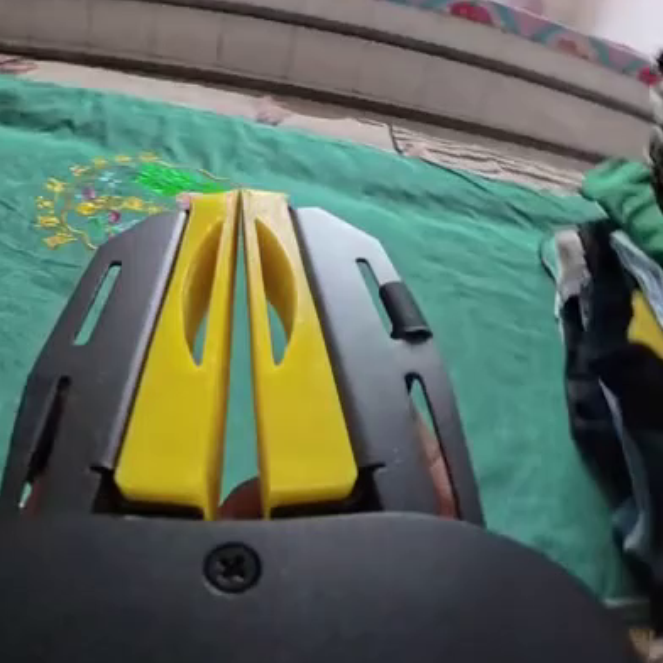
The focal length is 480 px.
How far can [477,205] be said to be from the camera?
110.9 centimetres

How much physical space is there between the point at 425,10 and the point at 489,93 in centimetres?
50.5

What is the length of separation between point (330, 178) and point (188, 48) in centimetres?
128.4

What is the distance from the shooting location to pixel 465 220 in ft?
3.441

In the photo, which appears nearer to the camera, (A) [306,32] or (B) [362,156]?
(B) [362,156]

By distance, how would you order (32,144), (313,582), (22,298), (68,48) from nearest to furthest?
(313,582)
(22,298)
(32,144)
(68,48)

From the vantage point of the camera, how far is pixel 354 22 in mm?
1751

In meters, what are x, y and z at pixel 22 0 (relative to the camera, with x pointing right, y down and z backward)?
(-1.378, -1.435, -1.488)

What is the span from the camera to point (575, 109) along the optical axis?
210.0 cm

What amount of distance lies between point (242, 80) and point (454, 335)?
5.360 ft

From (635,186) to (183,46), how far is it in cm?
188.6

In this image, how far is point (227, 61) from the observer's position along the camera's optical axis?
1.812 meters

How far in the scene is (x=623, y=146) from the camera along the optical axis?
226.2cm

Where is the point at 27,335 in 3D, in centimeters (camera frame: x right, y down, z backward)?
(-36.7, 2.1, -51.4)

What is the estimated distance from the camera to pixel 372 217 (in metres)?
0.953

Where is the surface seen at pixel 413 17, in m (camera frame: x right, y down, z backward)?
(0.401, -1.310, -1.754)

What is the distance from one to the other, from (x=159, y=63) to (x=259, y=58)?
18.03 inches

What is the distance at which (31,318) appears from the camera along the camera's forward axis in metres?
0.532

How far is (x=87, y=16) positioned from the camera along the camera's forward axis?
5.221ft

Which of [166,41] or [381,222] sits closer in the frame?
[381,222]

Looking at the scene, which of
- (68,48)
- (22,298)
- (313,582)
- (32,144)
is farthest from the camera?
(68,48)

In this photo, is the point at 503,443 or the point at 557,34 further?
the point at 557,34

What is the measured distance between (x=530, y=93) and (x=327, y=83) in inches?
39.45
